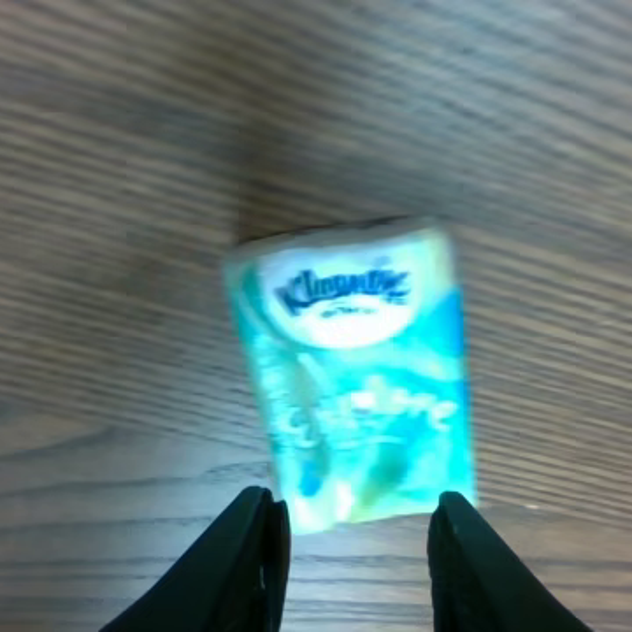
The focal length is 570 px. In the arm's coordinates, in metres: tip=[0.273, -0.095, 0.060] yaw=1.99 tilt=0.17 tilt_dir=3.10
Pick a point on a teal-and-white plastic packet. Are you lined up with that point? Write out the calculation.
Teal-and-white plastic packet: pixel (344, 290)
Spot straight below the gripper: (335, 406)
Offset right in the image ≈ 0.002 m
Offset up in the image ≈ 0.029 m
Image right, in the arm's axes = (cos(yaw), sin(yaw)) = (cos(1.99), sin(1.99)) = (-0.407, 0.913)
Image up, in the arm's axes = (-sin(yaw), cos(yaw)) = (-0.913, -0.407)
Move = offset right · image right + offset up · image up = 0.002 · (-0.407, 0.913) + 0.029 · (-0.913, -0.407) = (-0.027, -0.010) m
New position = tip + move = (0.273, -0.095) + (-0.027, -0.010) = (0.246, -0.105) m
Distance to move = √((-0.027)² + (-0.010)²) = 0.029 m
Lined up (within 0.02 m)? 0.029 ≥ 0.02, so no
